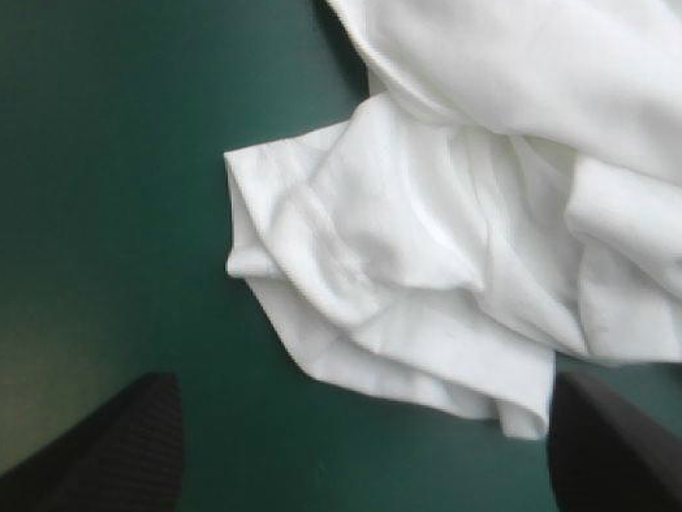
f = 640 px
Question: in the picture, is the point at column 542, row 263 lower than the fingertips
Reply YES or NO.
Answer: NO.

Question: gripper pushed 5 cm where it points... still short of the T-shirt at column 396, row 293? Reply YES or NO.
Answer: YES

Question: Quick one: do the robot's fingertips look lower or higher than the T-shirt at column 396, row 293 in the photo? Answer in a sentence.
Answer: The robot's fingertips are lower in the photo.

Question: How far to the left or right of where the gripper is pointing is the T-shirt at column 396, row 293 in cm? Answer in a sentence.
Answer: The lateral move that lines the hand up with the T-shirt at column 396, row 293 is 1.1 cm to the right.

